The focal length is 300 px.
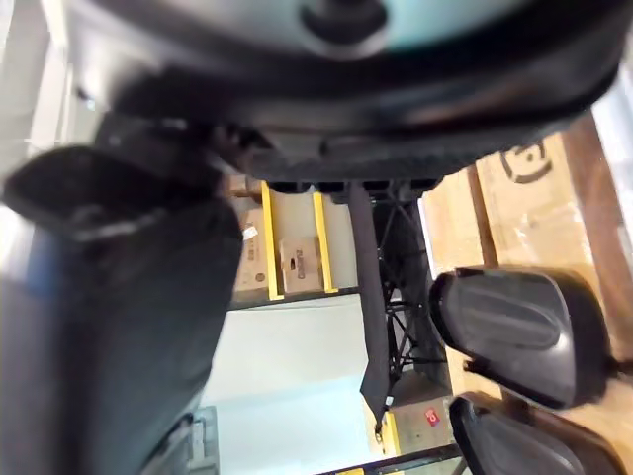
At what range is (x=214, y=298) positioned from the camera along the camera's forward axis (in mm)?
66

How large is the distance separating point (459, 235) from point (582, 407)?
0.257 m

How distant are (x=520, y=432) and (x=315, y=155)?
1.532ft

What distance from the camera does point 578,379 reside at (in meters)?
0.280

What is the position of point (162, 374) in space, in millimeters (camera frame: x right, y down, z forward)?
(-33, 27, 61)

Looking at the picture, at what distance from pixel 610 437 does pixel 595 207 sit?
0.731 feet

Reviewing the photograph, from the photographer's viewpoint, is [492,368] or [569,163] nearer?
[569,163]

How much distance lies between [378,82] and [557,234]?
1.195ft

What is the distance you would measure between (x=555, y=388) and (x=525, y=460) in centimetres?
12.7

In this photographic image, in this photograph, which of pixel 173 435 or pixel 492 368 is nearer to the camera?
pixel 173 435

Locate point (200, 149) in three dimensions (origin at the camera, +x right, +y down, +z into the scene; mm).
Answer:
(-24, -18, 58)

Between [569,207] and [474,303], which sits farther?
[474,303]

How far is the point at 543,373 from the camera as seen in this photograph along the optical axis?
0.325 meters

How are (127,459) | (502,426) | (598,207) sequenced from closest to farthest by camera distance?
(127,459) → (598,207) → (502,426)

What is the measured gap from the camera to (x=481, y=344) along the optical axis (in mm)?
429

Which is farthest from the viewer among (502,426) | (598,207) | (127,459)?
(502,426)

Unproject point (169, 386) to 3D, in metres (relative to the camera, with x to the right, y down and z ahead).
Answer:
(-0.033, 0.031, 0.064)

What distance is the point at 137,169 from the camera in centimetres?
5.2

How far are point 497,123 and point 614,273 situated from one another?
332 millimetres

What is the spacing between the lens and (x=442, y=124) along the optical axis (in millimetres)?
52

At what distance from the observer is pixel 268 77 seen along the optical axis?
0.046 m

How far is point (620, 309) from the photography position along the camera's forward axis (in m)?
0.271

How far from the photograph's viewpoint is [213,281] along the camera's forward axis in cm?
6.4
